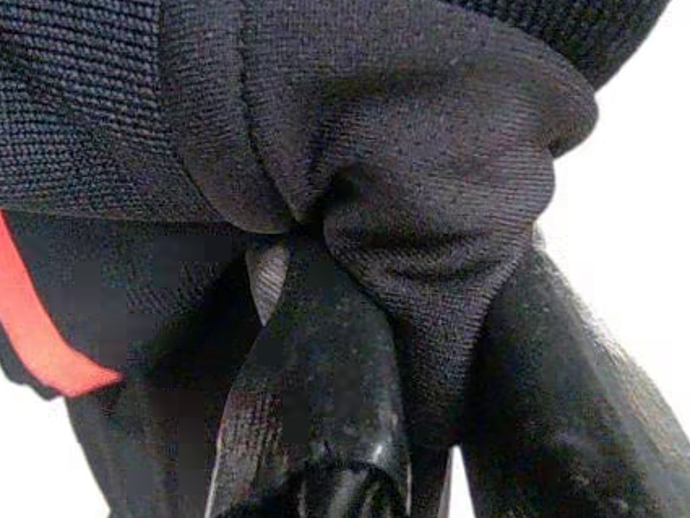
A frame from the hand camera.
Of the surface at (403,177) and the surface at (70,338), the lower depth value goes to the surface at (403,177).
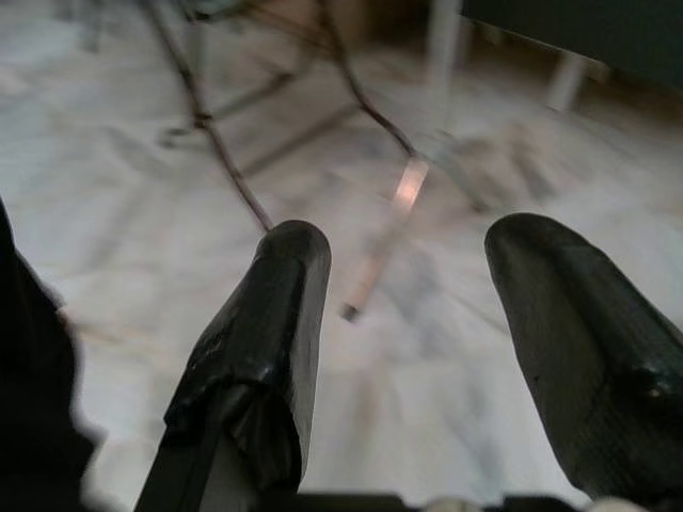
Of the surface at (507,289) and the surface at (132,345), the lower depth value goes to the surface at (507,289).
